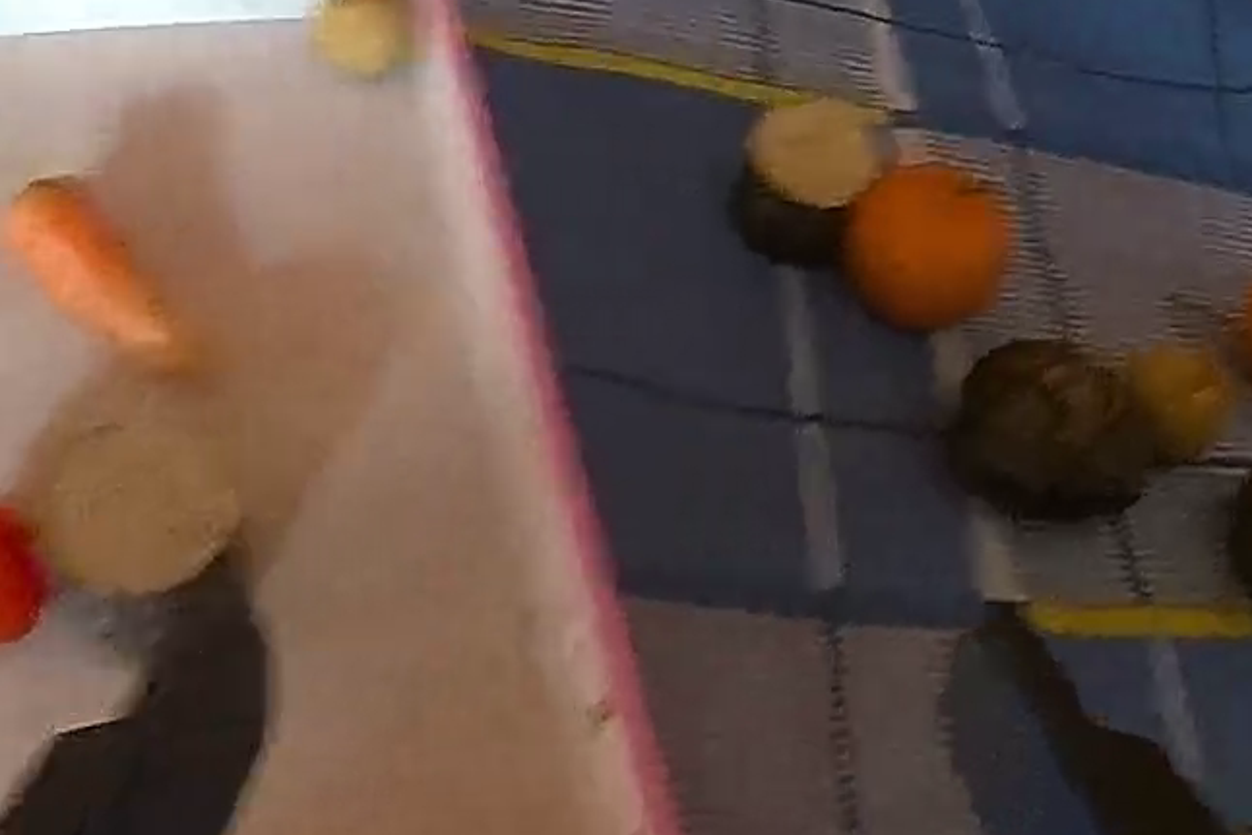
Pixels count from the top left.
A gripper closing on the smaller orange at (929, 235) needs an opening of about 0.04 metres.
